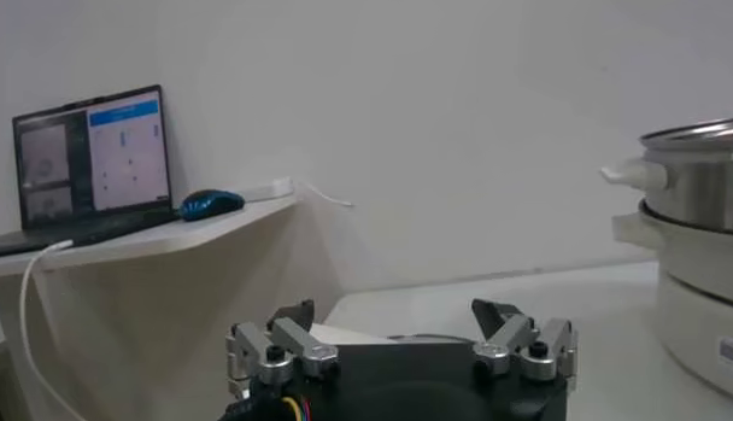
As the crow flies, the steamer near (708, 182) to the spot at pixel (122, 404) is 114.0 centimeters.
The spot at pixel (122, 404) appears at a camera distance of 91.9 centimeters.
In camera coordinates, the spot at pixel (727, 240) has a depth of 28.9 centimeters.
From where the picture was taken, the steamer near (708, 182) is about 29.8 centimeters away.
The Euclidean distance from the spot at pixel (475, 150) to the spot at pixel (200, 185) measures 52.4 centimeters.
